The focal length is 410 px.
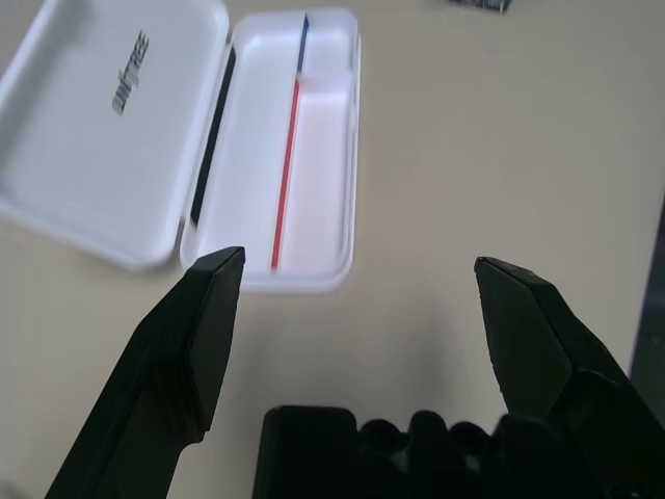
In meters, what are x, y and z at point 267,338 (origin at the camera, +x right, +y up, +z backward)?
(-0.030, -0.041, -0.192)

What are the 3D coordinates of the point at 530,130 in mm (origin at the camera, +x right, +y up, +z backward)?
(111, 68, -228)

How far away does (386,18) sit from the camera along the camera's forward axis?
11.24 inches

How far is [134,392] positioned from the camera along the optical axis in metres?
0.068

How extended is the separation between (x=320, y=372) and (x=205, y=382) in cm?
10.2

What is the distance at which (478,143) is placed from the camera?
8.87 inches

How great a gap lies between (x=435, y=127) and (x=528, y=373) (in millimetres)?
174

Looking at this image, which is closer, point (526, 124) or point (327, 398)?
point (327, 398)

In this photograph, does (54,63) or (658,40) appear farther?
(658,40)

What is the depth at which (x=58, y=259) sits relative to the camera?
22.6 centimetres

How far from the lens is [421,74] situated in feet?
0.837

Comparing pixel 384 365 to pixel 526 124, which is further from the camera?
pixel 526 124

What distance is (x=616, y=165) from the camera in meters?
0.211

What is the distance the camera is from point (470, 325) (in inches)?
7.24

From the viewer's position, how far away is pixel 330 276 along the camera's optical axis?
0.655 ft

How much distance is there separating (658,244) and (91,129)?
263 mm

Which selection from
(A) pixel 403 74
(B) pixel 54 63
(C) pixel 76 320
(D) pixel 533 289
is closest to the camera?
(D) pixel 533 289

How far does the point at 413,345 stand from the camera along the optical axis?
18.3 centimetres

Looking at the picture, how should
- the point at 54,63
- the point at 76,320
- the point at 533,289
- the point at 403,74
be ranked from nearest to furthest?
1. the point at 533,289
2. the point at 54,63
3. the point at 76,320
4. the point at 403,74

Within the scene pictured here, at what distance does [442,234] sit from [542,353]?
0.401 ft

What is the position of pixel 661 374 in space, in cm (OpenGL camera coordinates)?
(13.5, -5.0, -16.5)

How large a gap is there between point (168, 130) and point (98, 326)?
0.109 metres

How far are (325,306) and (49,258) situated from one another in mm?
159
